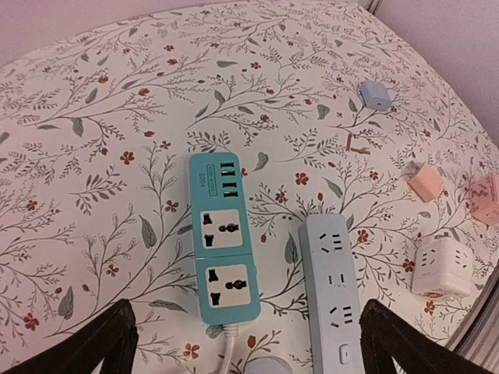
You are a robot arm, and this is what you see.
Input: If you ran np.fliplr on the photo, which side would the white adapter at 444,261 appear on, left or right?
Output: Left.
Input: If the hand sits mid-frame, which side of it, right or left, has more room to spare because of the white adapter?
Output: Left.
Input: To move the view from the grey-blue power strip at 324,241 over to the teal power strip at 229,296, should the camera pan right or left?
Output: Left.
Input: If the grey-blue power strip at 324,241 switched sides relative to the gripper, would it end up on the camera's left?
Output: Yes.
